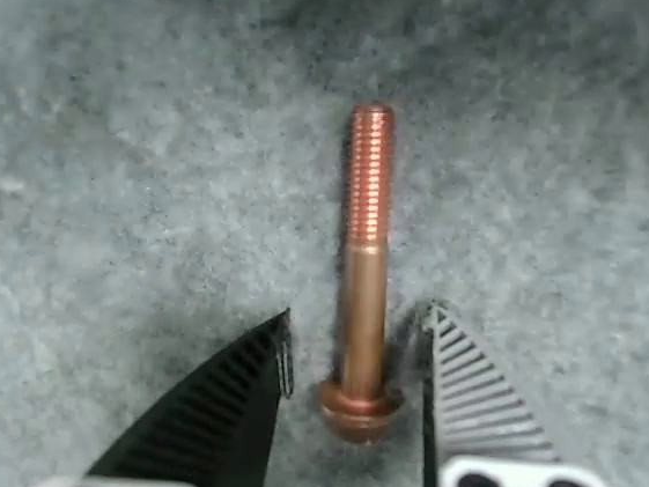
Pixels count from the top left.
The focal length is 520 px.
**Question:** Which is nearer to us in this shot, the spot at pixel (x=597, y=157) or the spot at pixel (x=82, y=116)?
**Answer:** The spot at pixel (x=597, y=157).

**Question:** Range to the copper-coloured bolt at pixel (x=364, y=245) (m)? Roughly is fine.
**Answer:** 0.12 m.

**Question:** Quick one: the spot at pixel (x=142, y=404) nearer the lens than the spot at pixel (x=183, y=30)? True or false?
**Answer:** False.

